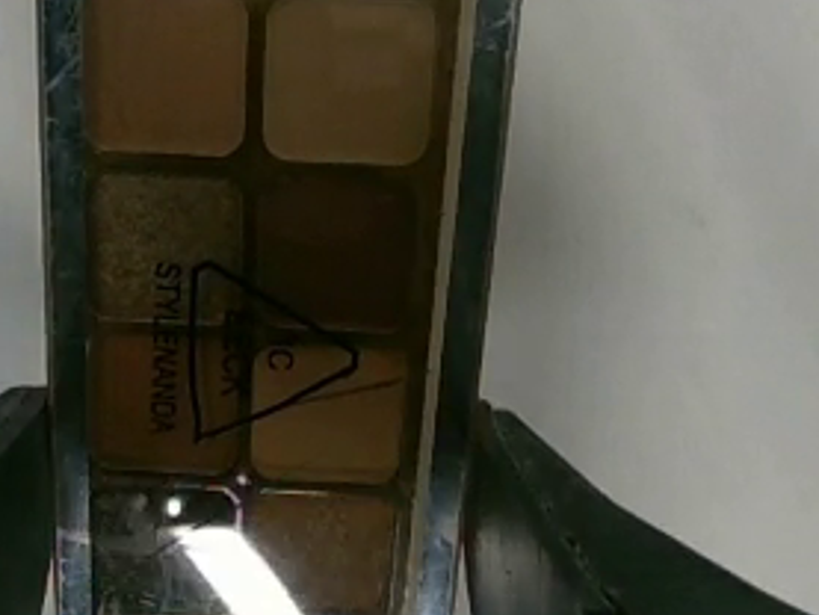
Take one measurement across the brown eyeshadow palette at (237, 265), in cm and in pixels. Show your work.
True span ~ 5.0 cm
Endpoints: (51, 256), (485, 278)
Apparent span = sqrt((485 - 51)**2 + (278 - 256)**2) = 435 px
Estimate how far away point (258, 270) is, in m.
0.133
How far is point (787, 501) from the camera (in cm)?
18.7
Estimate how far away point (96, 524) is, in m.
0.144
